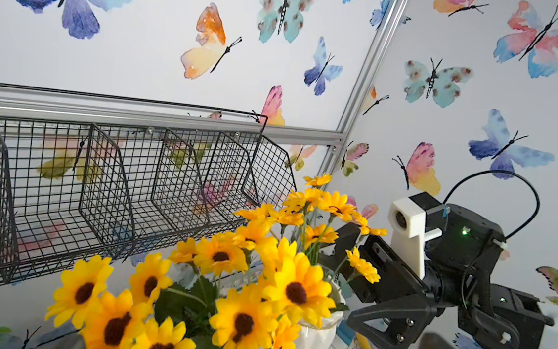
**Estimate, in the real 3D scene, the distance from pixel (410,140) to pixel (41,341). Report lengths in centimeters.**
Somewhere around 88.1 cm.

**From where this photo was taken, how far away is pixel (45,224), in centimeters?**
It's roughly 46.1 cm from the lens.

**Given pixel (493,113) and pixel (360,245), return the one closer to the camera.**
Pixel (360,245), it seems.

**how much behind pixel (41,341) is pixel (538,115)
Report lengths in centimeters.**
Something like 17.0 cm.

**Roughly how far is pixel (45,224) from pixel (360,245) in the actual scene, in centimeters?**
The distance is about 44.5 cm.

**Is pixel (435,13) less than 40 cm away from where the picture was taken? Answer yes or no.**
no

